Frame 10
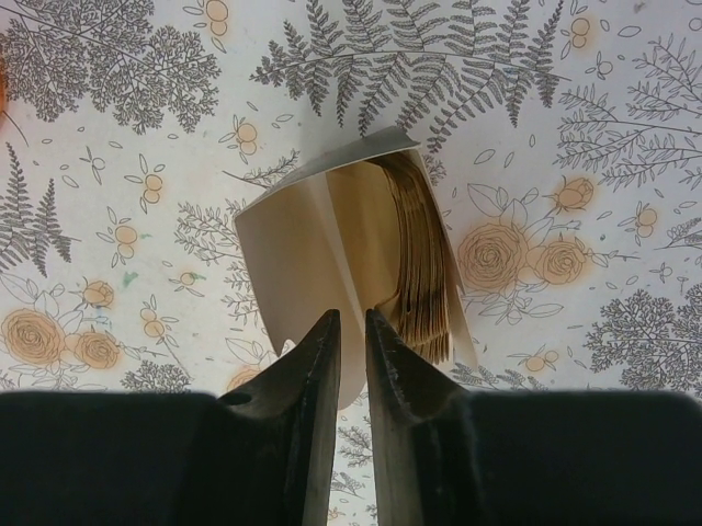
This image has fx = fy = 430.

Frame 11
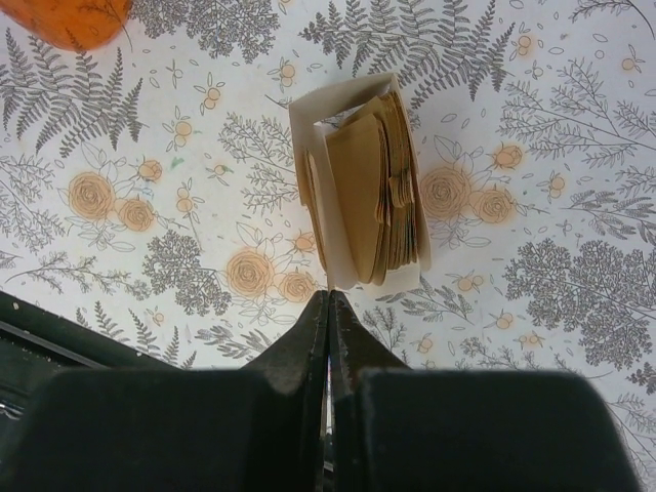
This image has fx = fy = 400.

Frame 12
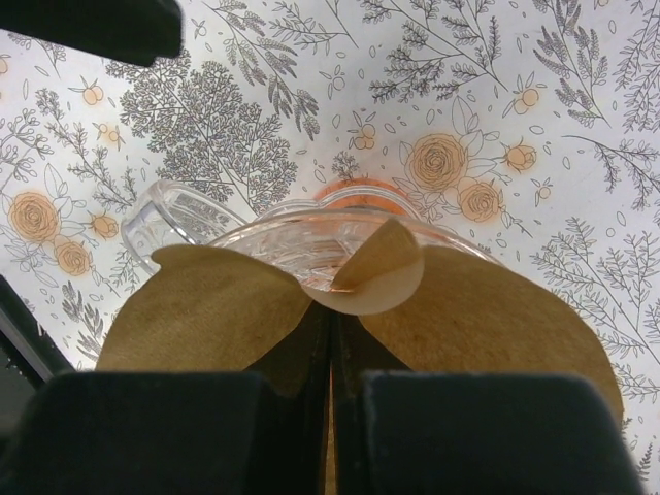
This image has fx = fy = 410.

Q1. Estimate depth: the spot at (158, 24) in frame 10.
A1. 21.6 cm.

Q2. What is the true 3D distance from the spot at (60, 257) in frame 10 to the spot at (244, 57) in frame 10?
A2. 16.1 cm.

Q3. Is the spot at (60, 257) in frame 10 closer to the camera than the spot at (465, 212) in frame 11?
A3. Yep.

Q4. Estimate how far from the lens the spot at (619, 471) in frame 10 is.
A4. 2.9 cm.

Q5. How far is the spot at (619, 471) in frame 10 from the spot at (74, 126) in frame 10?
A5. 28.1 cm.

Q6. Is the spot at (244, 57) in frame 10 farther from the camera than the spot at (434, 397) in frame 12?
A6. Yep.

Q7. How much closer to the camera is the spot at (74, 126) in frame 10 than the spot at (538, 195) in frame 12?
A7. 4.5 cm.

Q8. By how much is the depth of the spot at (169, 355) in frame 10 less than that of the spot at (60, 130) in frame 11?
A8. 5.1 cm.

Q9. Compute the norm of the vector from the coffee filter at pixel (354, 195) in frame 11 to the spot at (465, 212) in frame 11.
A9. 13.6 cm.

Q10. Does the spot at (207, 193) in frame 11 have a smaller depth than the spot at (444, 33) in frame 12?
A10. Nope.

